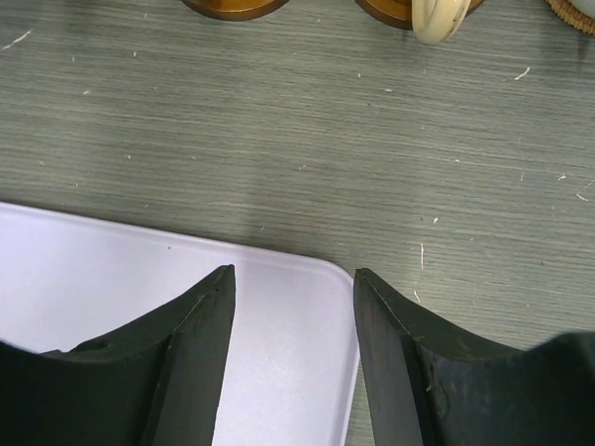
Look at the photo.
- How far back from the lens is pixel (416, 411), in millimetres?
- 69 mm
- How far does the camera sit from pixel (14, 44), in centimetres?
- 26.8 cm
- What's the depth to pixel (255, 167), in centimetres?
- 25.9 cm
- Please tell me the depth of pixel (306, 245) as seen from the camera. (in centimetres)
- 25.5 cm
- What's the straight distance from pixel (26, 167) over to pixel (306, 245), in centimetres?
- 19.9 cm
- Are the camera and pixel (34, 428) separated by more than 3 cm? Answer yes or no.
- Yes
